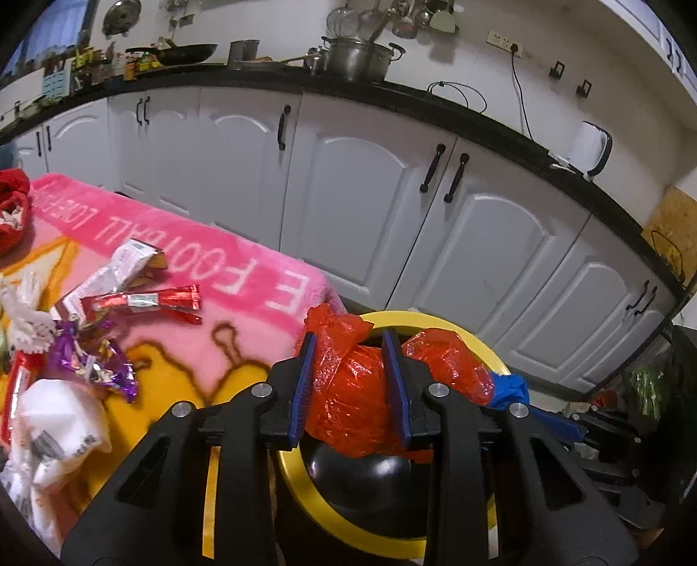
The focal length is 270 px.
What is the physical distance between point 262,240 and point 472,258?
2.185 feet

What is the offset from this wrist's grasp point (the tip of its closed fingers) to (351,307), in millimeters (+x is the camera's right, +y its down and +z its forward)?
(10, 69, 786)

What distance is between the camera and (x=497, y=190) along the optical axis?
1.731ft

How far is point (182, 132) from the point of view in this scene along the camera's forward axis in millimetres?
727

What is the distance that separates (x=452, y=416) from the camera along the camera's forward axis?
64 millimetres

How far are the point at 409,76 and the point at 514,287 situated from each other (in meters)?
0.896

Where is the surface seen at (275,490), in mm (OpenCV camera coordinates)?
(-58, 171, 159)

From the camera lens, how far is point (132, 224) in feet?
0.823

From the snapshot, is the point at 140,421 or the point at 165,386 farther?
the point at 165,386

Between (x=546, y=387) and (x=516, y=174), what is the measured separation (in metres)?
0.871

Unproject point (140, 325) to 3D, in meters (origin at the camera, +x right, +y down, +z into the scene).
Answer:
(-0.169, 0.039, 0.167)

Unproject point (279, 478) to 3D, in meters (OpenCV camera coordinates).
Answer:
(-0.055, 0.162, 0.165)

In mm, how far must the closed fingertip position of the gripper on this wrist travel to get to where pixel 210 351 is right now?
112

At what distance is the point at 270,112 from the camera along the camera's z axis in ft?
1.979

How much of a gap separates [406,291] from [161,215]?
2.187 ft

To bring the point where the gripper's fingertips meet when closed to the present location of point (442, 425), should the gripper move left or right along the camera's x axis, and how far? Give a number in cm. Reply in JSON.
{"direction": "right", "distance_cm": 2.6}

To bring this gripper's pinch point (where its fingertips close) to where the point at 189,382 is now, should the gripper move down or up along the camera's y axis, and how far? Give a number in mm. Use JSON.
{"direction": "down", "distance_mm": 38}

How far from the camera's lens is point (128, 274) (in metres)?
0.173

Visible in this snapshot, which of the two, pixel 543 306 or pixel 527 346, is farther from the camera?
pixel 527 346

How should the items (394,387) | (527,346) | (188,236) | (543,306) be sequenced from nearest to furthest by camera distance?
(394,387), (188,236), (543,306), (527,346)

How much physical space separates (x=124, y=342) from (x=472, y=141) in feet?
2.157

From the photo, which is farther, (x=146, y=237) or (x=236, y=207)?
(x=236, y=207)

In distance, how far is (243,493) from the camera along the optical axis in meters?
0.039

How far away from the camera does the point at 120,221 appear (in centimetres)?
25.0

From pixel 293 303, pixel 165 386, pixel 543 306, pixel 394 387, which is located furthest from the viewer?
pixel 543 306

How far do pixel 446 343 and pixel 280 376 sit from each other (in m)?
0.085

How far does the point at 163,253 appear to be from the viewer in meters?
0.197
